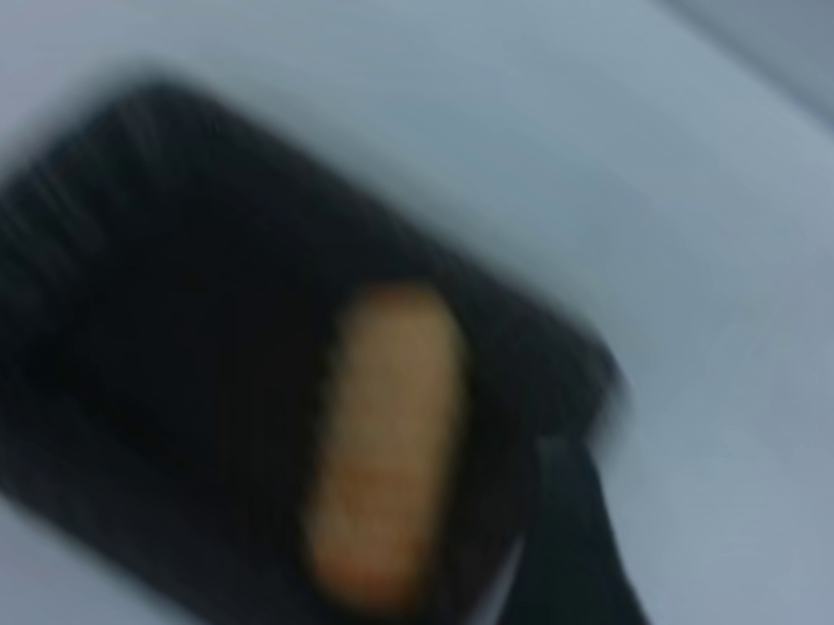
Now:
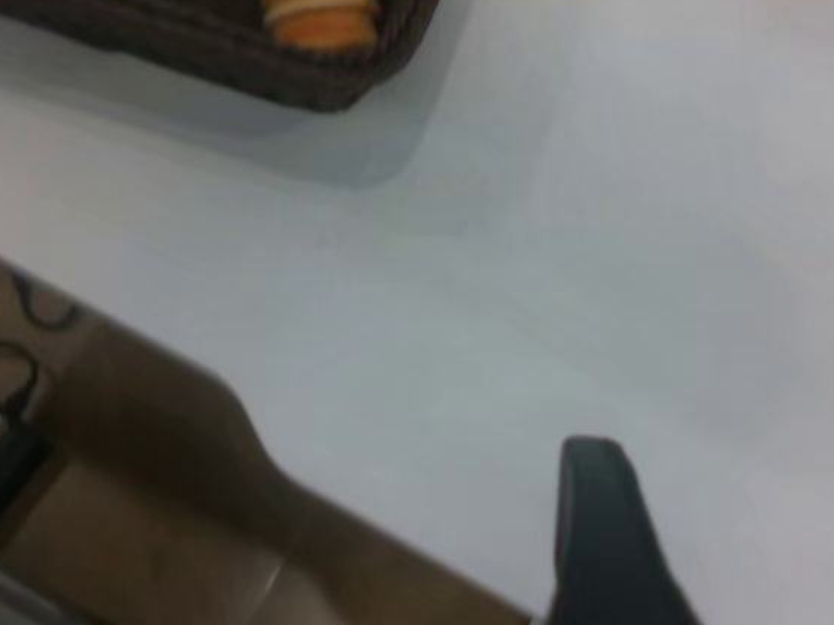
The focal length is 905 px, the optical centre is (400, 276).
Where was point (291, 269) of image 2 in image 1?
out of view
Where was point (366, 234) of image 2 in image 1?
out of view
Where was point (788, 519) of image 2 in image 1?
out of view
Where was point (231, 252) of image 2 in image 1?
out of view
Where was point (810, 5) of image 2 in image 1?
out of view
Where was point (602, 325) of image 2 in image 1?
out of view
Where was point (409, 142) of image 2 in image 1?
out of view
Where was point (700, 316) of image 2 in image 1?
out of view
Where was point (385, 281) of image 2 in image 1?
out of view
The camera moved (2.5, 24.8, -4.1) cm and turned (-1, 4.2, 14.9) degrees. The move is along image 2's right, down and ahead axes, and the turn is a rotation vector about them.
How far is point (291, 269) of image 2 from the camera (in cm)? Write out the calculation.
Same point in image 1: out of view, so can't triangulate
Depth ~ 44.8 cm
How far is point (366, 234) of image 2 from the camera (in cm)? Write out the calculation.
Same point in image 1: out of view, so can't triangulate
Depth ~ 45.7 cm
